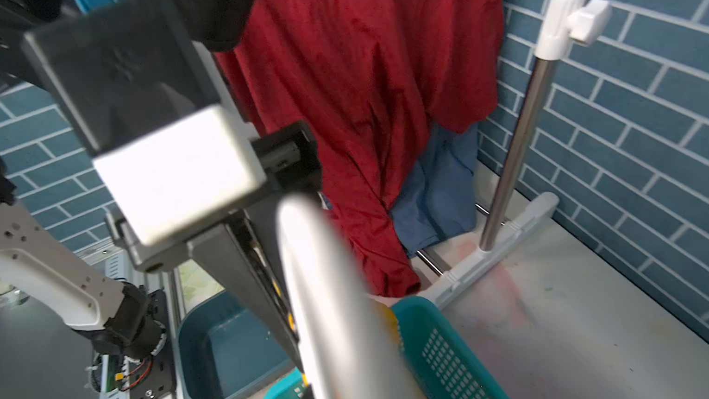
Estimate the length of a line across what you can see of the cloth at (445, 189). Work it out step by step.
Real size ≈ 14.1 cm
Edge pixels: (401, 189), (473, 190)
Size in pixels = √((473 − 401)² + (190 − 189)²) = 72 px
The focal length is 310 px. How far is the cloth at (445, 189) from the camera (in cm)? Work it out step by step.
Distance = focal length × real size / size in pixels = 310 × 14.1 / 72 = 60.7 cm
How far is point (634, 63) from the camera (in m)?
0.407
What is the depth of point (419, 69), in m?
0.502
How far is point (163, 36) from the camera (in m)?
0.067
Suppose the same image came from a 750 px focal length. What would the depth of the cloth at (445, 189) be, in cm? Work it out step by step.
Distance = focal length × real size / size in pixels = 750 × 14.1 / 72 = 146.9 cm
